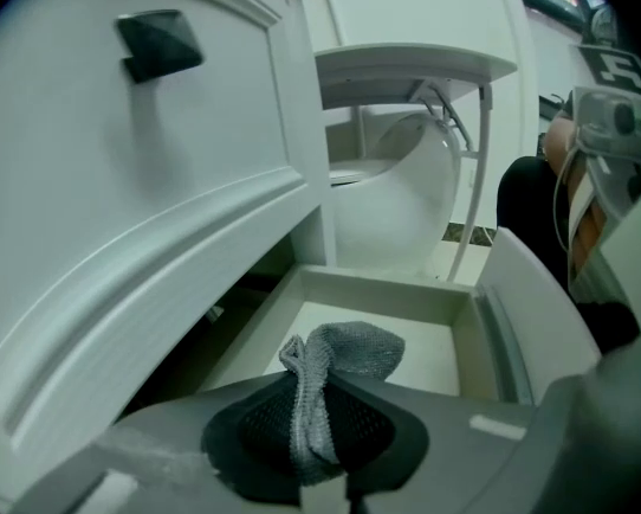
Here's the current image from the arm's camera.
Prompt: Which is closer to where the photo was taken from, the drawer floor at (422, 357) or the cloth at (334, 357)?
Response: The nearer one is the cloth.

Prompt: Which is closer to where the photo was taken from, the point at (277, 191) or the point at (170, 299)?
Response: The nearer one is the point at (170, 299).

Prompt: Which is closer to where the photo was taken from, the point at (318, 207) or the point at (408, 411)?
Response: The nearer one is the point at (408, 411).

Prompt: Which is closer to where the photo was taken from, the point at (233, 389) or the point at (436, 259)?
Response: The nearer one is the point at (233, 389).

